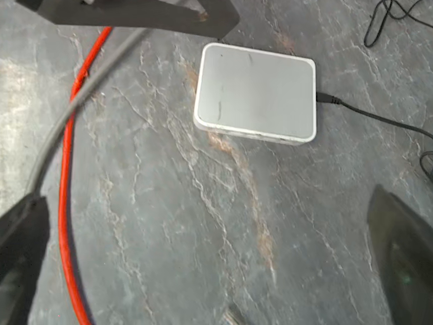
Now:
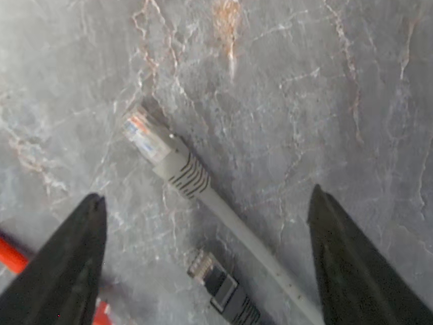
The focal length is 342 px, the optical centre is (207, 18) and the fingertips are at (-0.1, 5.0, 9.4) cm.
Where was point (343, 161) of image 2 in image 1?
out of view
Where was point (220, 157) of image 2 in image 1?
out of view
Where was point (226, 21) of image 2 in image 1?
[265, 247]
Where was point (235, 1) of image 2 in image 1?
[268, 235]
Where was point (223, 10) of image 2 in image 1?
[263, 241]
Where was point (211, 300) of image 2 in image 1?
out of view
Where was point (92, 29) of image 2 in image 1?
[199, 262]
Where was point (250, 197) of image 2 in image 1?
out of view
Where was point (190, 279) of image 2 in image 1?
out of view
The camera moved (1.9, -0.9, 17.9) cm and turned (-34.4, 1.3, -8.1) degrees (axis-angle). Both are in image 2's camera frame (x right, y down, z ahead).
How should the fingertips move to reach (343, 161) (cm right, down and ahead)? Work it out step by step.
Same point in image 1: out of view, so can't triangulate
Estimated depth: about 15.6 cm
Right of the camera: about 6.2 cm
Down from the camera: about 6.1 cm
Offset = (right, down, depth) - fingertips = (6.2, 6.1, 15.6) - (-0.1, 5.0, 9.4) = (6.3, 1.1, 6.2) cm
Between the fingers? no
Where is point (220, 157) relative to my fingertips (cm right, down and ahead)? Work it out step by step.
Same point in image 1: out of view, so can't triangulate
Estimated depth: about 14.6 cm
Right of the camera: about 0.6 cm
Down from the camera: about 5.6 cm
Offset = (right, down, depth) - fingertips = (0.6, 5.6, 14.6) - (-0.1, 5.0, 9.4) = (0.7, 0.6, 5.2) cm
Between the fingers? no
